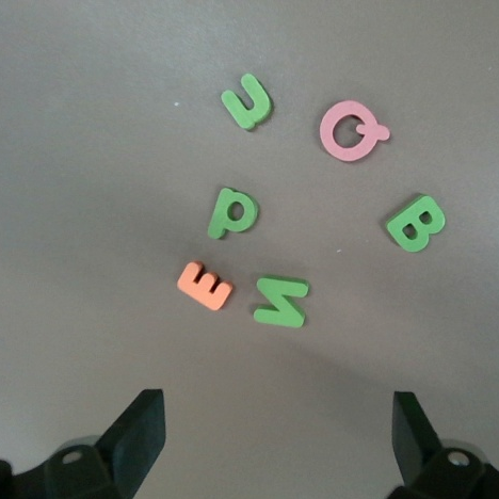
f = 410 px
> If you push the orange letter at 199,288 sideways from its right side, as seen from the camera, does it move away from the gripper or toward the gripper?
away from the gripper
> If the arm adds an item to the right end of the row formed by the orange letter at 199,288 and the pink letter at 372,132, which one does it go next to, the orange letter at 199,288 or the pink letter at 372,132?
the pink letter
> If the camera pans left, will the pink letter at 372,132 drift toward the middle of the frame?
no
